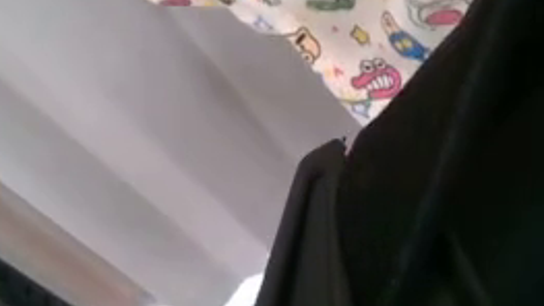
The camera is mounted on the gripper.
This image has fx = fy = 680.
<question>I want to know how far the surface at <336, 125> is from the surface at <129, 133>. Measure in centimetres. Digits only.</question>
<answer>38.5</answer>
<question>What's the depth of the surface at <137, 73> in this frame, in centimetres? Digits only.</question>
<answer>104.0</answer>
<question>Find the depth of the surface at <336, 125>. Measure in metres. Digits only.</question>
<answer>1.254</answer>
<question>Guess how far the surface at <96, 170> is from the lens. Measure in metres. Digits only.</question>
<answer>1.094</answer>
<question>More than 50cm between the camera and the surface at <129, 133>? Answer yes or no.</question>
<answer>Yes</answer>
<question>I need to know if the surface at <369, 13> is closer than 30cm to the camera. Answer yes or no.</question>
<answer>No</answer>
